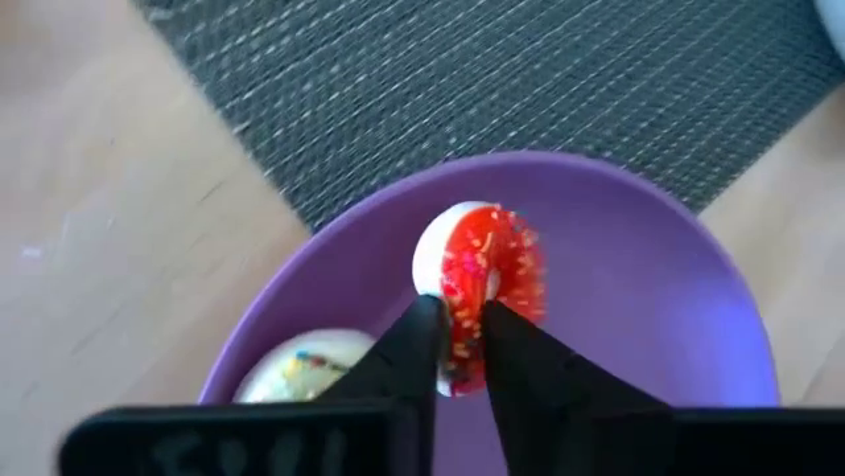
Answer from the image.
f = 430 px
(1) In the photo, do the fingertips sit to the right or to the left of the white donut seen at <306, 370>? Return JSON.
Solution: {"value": "right"}
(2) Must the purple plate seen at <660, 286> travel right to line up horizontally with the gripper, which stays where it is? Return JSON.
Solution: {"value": false}
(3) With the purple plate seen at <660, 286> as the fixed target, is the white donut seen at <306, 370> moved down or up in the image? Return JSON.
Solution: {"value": "up"}
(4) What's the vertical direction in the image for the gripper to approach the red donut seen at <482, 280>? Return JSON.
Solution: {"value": "up"}
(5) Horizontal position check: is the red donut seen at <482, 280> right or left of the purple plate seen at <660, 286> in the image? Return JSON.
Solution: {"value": "left"}
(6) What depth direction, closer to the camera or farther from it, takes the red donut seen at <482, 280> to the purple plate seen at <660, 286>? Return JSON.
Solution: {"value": "farther"}
